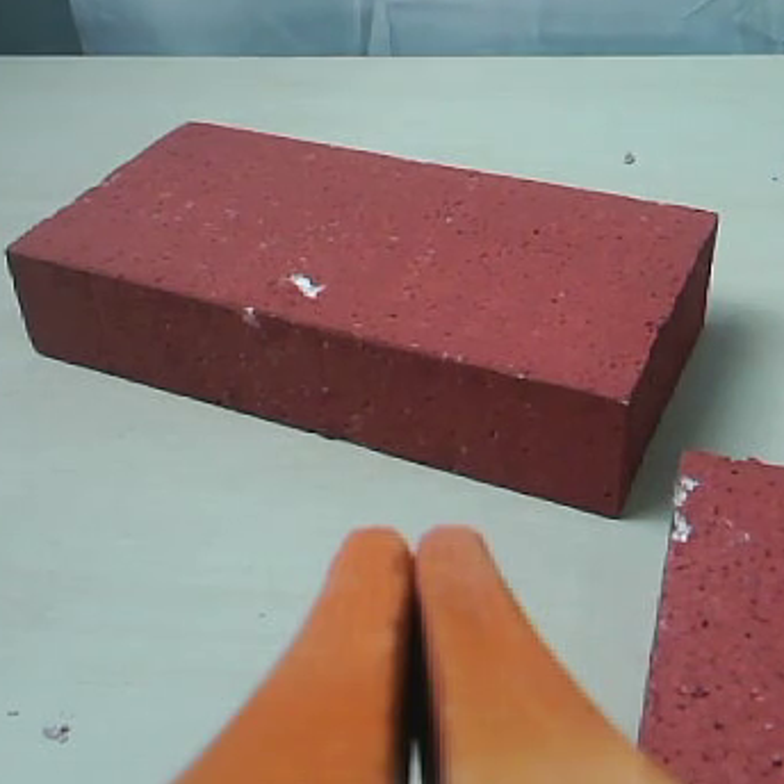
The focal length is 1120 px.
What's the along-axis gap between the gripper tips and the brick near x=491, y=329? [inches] 9.3
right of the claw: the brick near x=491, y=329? Yes
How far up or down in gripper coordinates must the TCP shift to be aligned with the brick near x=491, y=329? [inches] 2.3 down
